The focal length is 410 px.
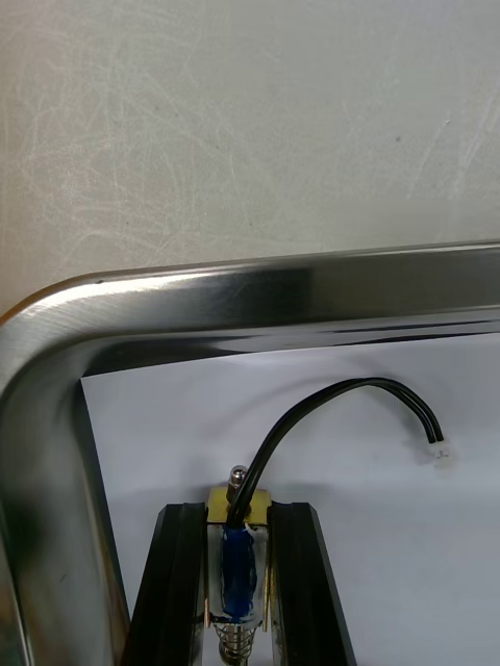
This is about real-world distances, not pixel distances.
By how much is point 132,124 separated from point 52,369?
0.202ft

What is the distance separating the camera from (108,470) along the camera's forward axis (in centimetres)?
10.9

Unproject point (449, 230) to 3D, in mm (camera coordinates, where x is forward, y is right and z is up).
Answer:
(101, 52, 23)

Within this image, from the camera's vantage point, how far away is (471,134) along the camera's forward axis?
0.320 feet

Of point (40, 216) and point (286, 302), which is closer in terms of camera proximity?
point (286, 302)

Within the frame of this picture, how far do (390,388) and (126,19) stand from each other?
0.110m

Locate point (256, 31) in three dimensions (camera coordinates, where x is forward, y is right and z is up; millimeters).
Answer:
(95, 4, 69)

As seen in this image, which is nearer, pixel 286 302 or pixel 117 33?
pixel 286 302

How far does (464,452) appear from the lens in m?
0.108

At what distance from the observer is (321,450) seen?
108 mm

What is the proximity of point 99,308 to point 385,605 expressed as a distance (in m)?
0.114

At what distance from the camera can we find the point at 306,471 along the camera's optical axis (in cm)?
10.9

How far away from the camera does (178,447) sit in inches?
4.27

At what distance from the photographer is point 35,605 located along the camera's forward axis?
0.295 ft

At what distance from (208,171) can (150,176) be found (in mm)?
15

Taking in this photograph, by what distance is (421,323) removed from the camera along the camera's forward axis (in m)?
0.082

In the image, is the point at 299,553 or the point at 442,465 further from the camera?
the point at 442,465
